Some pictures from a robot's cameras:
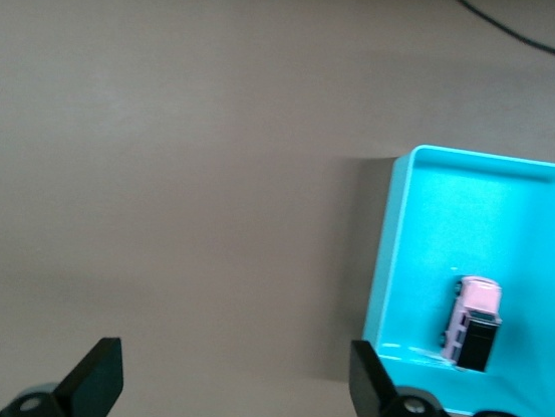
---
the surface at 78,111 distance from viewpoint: 55.6 centimetres
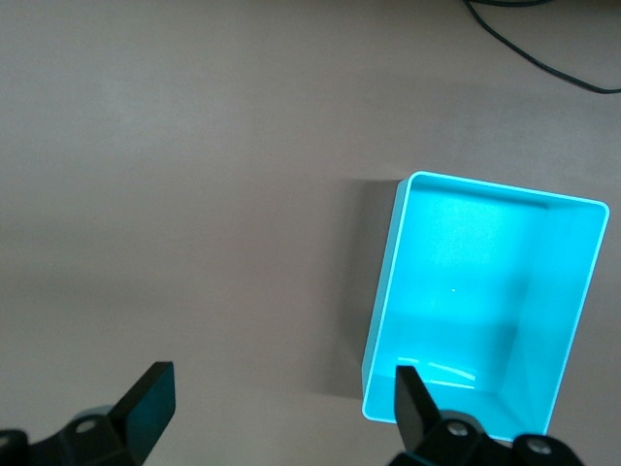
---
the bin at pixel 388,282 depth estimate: 42.8 centimetres
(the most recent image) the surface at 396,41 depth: 50.6 centimetres
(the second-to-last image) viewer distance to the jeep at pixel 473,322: 53.1 centimetres
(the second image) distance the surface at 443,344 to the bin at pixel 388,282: 21.1 centimetres
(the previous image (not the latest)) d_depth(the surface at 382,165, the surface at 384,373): 43.3 centimetres
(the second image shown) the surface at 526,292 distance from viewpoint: 55.3 centimetres
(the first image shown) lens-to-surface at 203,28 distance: 54.3 centimetres
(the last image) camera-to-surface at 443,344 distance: 56.8 centimetres
